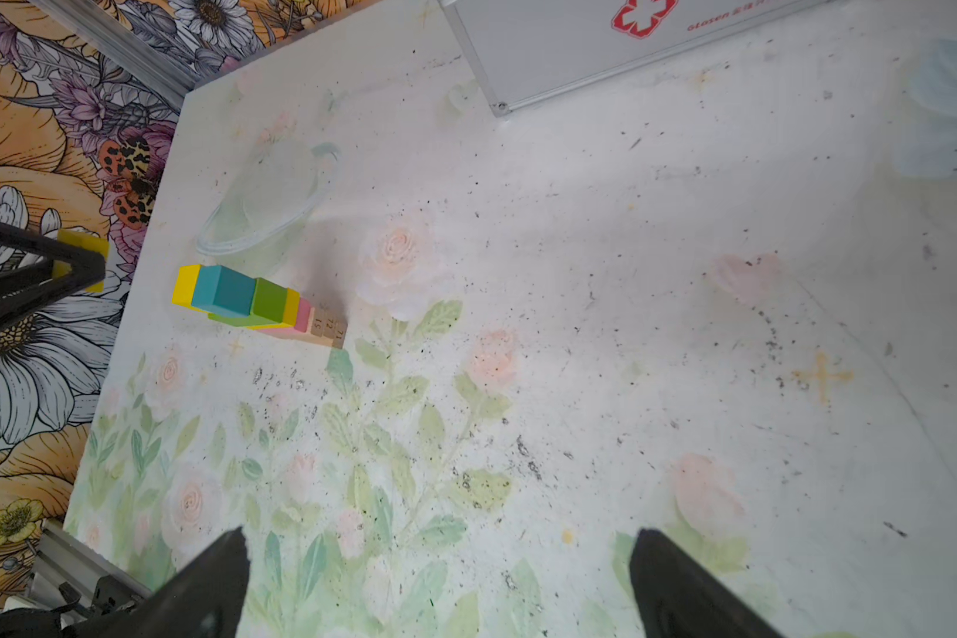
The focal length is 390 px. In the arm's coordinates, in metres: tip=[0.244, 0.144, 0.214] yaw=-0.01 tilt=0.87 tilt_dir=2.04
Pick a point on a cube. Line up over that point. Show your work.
Cube: pixel (82, 242)
Going straight down, the gripper lands at: (583, 484)
Gap right in the picture ≈ -0.238 m
Gap up in the picture ≈ 0.136 m
Picture right, in the arm's axes = (cos(yaw), sin(yaw)) = (cos(-0.01), sin(-0.01)) = (1.000, -0.010)
Picture up, in the arm's axes = (-sin(yaw), cos(yaw)) = (0.010, 1.000)
Move = gap right · picture right + gap up · picture up = -0.238 · (1.000, -0.010) + 0.136 · (0.010, 1.000) = (-0.237, 0.138) m
Goal = tip + move = (0.244, 0.144) + (-0.237, 0.138) = (0.007, 0.282) m
Distance to move = √((-0.237)² + 0.138²) = 0.274 m
Already lined up (within 0.02 m)? 0.274 ≥ 0.02, so no
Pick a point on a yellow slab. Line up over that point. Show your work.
Yellow slab: pixel (291, 305)
Going straight down, the gripper lands at: (583, 484)
Gap right in the picture ≈ -0.222 m
Gap up in the picture ≈ 0.137 m
Picture right, in the arm's axes = (cos(yaw), sin(yaw)) = (cos(-0.01), sin(-0.01)) = (1.000, -0.010)
Picture up, in the arm's axes = (-sin(yaw), cos(yaw)) = (0.010, 1.000)
Move = gap right · picture right + gap up · picture up = -0.222 · (1.000, -0.010) + 0.137 · (0.010, 1.000) = (-0.221, 0.139) m
Goal = tip + move = (0.244, 0.144) + (-0.221, 0.139) = (0.023, 0.283) m
Distance to move = √((-0.221)² + 0.139²) = 0.261 m
Already lined up (within 0.02 m)? 0.261 ≥ 0.02, so no
